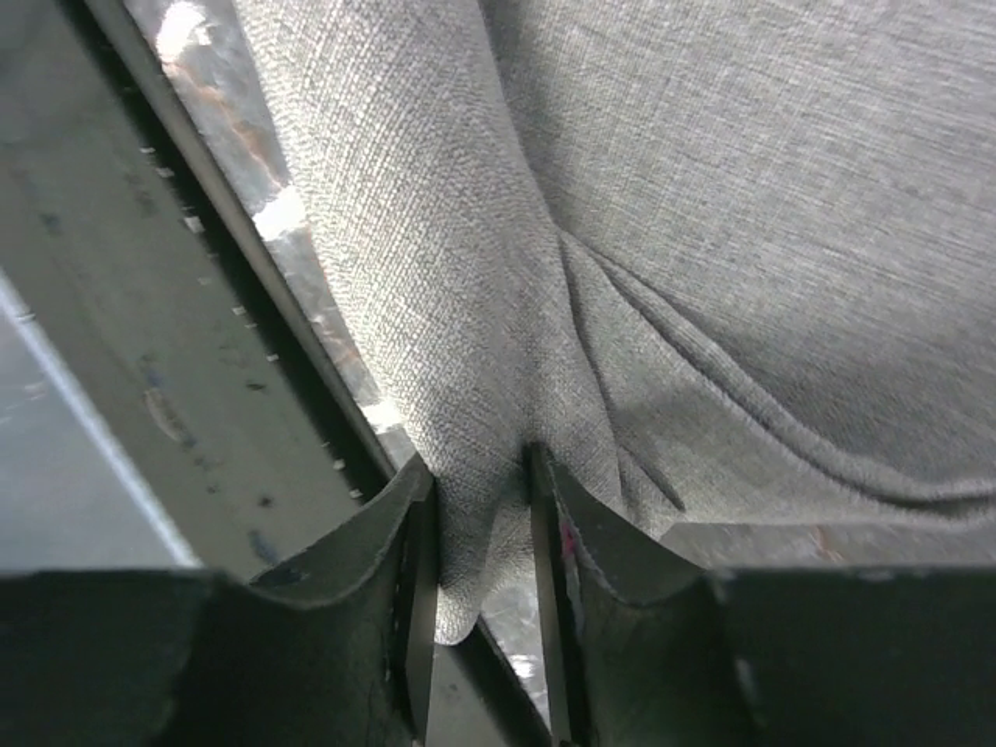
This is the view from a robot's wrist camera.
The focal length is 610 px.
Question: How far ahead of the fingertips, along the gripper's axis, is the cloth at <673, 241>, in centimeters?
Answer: 2.5 cm

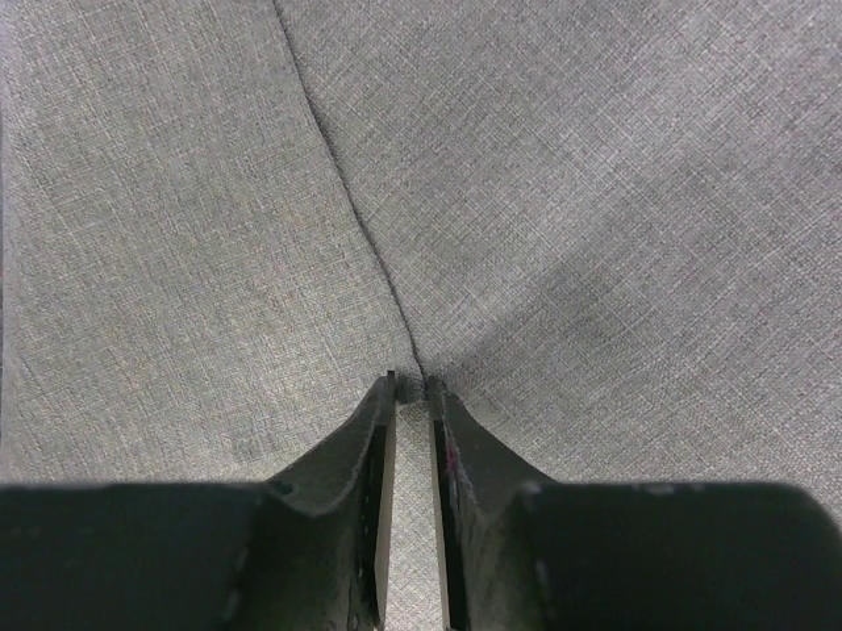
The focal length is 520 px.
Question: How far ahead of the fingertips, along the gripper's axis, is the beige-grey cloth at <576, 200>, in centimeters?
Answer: 2.6 cm

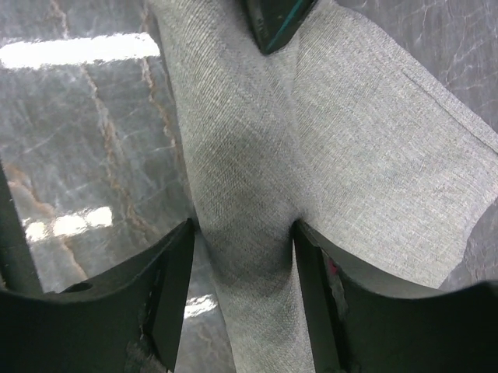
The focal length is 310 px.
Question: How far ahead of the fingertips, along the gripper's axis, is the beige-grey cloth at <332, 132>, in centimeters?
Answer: 4.9 cm

